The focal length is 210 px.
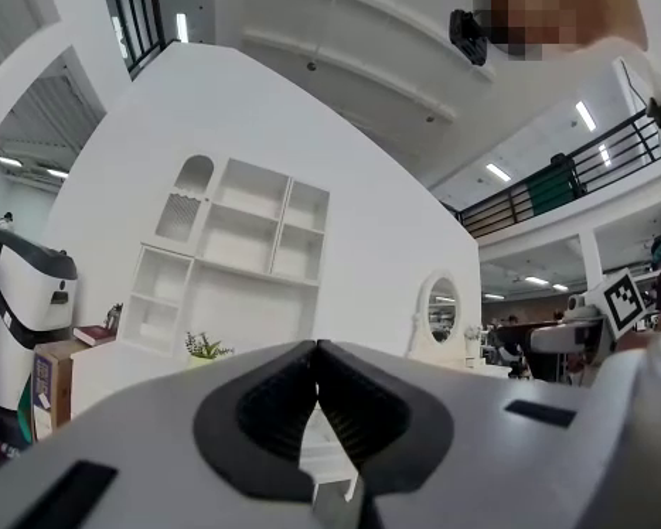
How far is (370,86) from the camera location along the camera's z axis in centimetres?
400.8

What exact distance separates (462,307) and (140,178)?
113.79 inches

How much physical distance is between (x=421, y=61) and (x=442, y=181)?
3.735 metres

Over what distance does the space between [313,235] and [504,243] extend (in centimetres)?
432.8

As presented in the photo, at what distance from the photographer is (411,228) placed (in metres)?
1.864

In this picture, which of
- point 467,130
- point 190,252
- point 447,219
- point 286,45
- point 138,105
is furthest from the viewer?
point 467,130

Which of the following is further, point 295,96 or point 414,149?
point 414,149

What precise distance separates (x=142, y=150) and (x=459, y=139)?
6831 mm

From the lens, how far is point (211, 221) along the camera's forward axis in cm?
115.1

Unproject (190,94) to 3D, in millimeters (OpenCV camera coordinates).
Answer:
(-1240, -1503, 1307)

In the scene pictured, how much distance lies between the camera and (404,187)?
6.363 ft

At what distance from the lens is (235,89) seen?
1.465 meters

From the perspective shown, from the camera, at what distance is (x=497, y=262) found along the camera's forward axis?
4.220 metres

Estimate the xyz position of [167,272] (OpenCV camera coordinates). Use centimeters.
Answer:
(-100.2, 7.2, 111.6)

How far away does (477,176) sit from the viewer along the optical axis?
5727 mm

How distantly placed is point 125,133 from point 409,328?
111.38 inches

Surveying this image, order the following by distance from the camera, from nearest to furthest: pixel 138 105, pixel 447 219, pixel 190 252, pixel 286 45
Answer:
pixel 190 252, pixel 138 105, pixel 447 219, pixel 286 45

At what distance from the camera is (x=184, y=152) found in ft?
3.169

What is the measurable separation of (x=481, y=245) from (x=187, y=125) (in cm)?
531.8

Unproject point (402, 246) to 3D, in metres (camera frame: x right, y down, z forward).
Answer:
(0.617, -0.144, 1.785)

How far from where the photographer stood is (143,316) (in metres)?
0.989

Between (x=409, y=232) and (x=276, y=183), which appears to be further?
(x=409, y=232)
